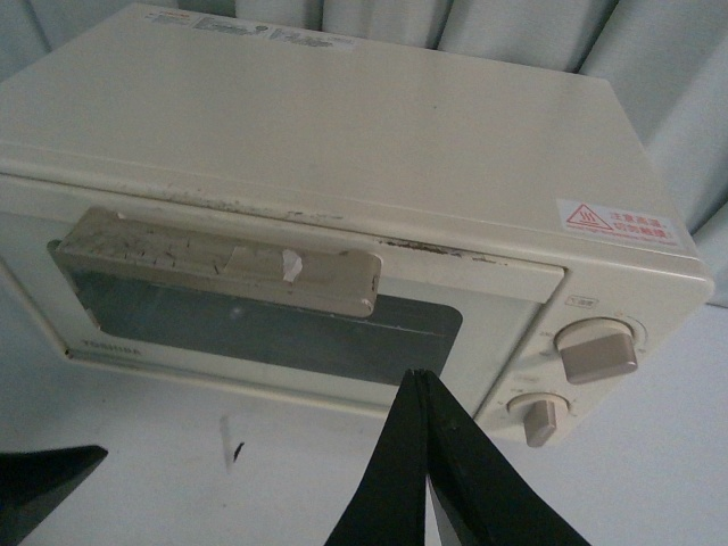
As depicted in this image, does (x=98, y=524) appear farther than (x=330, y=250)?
Yes

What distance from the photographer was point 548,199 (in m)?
0.215

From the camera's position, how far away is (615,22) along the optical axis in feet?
0.970

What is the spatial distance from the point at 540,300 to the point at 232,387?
217 mm

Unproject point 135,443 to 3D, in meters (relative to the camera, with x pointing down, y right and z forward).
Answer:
(0.117, -0.162, 0.319)

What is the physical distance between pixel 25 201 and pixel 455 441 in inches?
8.90

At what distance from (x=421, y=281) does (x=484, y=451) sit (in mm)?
139

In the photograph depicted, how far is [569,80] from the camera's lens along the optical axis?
31.6cm

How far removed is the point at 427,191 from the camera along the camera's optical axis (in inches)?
8.23

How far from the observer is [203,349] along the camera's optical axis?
291 millimetres

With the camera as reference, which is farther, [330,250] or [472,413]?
[472,413]

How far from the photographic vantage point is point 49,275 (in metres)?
0.252

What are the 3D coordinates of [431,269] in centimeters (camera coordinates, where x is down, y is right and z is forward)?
(-0.4, 3.0, 20.1)

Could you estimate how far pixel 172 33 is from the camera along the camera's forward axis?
0.304 m

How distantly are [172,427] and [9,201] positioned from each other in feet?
0.621

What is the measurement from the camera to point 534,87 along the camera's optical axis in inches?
11.84
